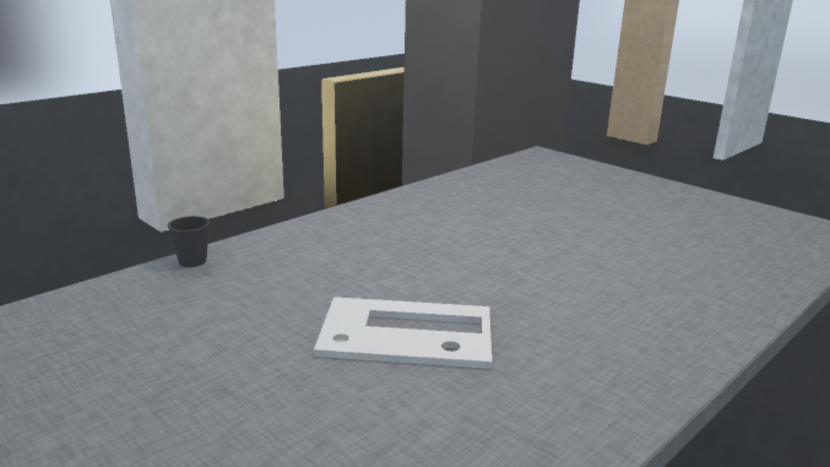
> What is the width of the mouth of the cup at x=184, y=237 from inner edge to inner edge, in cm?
4.7 centimetres.
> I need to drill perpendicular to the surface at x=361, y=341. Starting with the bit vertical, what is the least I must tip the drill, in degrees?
0 deg.
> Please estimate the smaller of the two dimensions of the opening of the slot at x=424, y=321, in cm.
3.6 centimetres.
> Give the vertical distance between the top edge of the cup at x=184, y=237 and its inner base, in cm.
4.7 centimetres.
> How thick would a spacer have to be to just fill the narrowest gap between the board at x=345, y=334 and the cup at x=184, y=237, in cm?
20.5 centimetres.
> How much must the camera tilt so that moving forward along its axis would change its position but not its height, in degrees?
23 deg.
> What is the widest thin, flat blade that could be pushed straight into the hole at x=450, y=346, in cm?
2.0 centimetres.
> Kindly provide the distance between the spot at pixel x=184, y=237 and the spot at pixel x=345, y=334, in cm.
27.7 centimetres.
